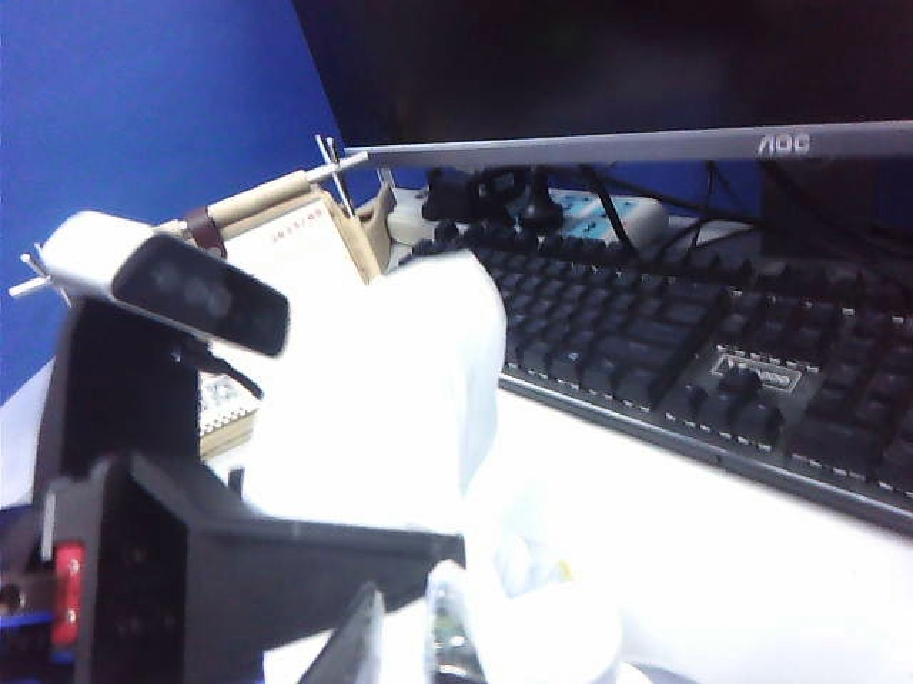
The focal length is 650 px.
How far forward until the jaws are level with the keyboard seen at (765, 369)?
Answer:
22.0 centimeters.
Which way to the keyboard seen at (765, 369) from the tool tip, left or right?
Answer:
Right.
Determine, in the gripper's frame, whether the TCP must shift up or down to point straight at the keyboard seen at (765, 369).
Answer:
Down.
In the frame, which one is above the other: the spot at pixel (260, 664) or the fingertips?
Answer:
The fingertips.
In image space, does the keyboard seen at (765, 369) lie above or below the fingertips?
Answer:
Above.
